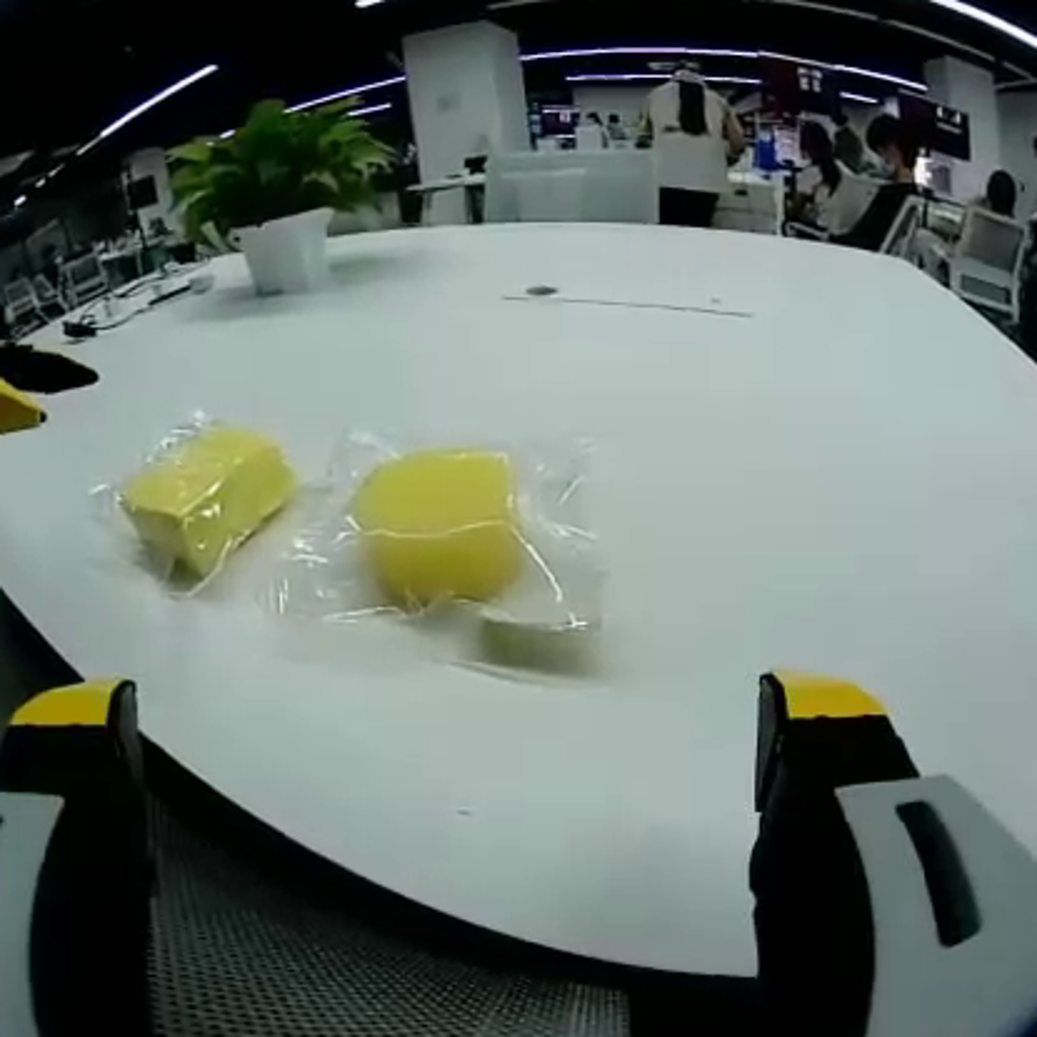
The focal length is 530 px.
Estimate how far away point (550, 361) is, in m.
0.433
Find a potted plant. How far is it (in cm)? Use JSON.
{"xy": [263, 188], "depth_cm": 69.1}
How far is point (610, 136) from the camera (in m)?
4.497
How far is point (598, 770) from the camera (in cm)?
15.3
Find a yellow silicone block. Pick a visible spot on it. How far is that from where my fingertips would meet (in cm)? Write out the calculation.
Where the fingertips would meet: at (491, 671), depth ~ 12.8 cm
Yellow silicone block: at (436, 518), depth ~ 22.2 cm
Forward = object depth - fingertip depth = 22.2 - 12.8 = 9.4 cm
Right of the fingertips ~ -1.6 cm
Down from the fingertips ~ -2.9 cm
Straight-line distance = sqrt(forward**2 + right**2 + down**2) = sqrt(9.4**2 + (-1.6)**2 + (-2.9)**2) = 10.0 cm
